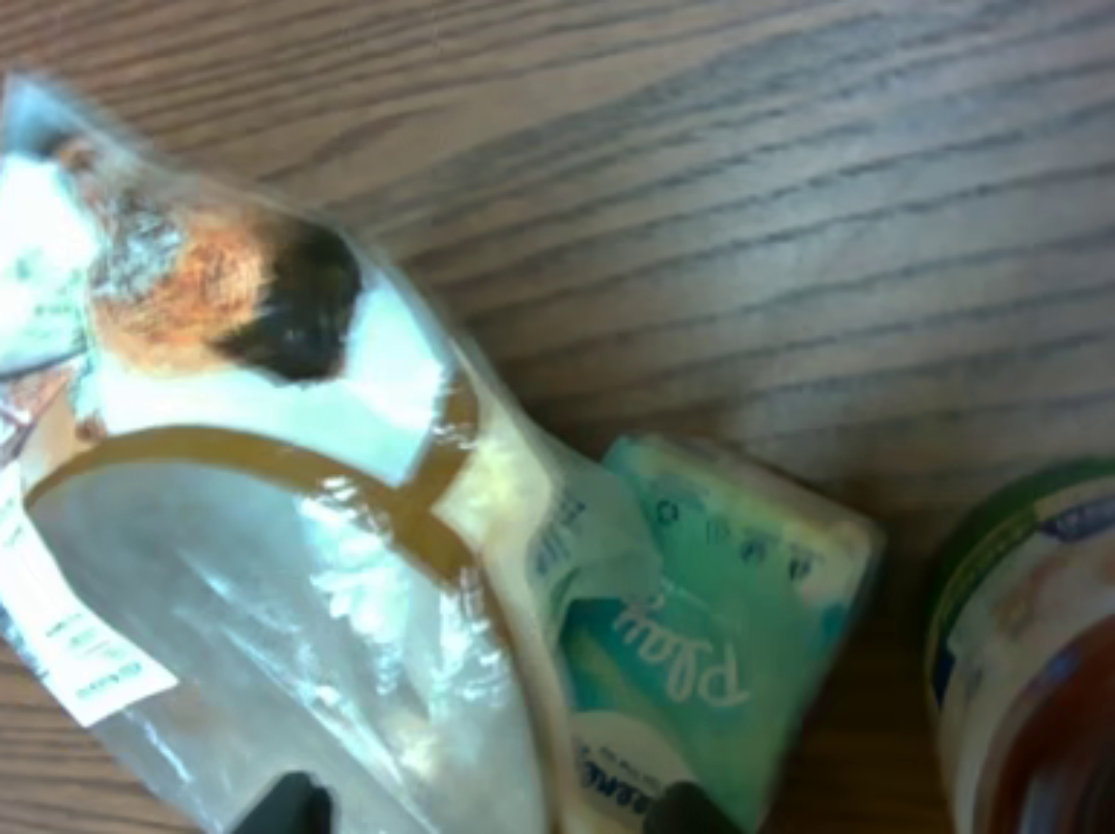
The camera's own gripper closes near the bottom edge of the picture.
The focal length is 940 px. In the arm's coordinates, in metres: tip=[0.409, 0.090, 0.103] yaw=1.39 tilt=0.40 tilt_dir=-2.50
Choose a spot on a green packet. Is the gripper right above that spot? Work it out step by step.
Green packet: at (693, 661)
Spot straight below the gripper: (650, 608)
Error right in the picture ~ 0.008 m
Error up in the picture ~ -0.010 m
Picture right, in the arm's axes = (cos(yaw), sin(yaw)) = (cos(1.39), sin(1.39)) = (0.180, 0.984)
Picture up, in the arm's axes = (-sin(yaw), cos(yaw)) = (-0.984, 0.180)
Move = error right * picture right + error up * picture up = 0.008 * (0.180, 0.984) + (-0.010) * (-0.984, 0.180) = (0.011, 0.006) m
New position = tip + move = (0.409, 0.090) + (0.011, 0.006) = (0.420, 0.096) m
Distance to move = sqrt(0.011**2 + 0.006**2) = 0.013 m
Lined up (within 0.02 m)? 0.013 < 0.02, so yes
